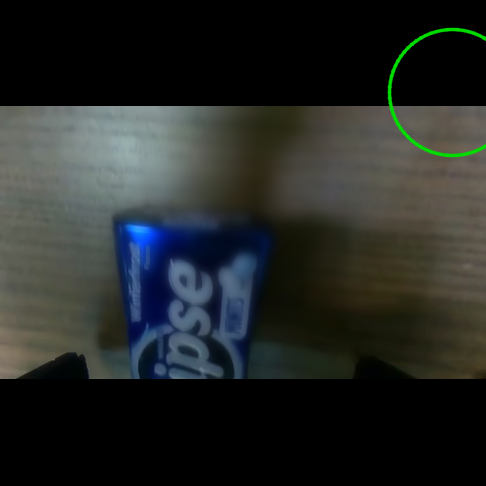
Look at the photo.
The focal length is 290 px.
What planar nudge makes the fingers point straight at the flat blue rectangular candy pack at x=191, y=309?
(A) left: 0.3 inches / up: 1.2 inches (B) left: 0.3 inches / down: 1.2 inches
A
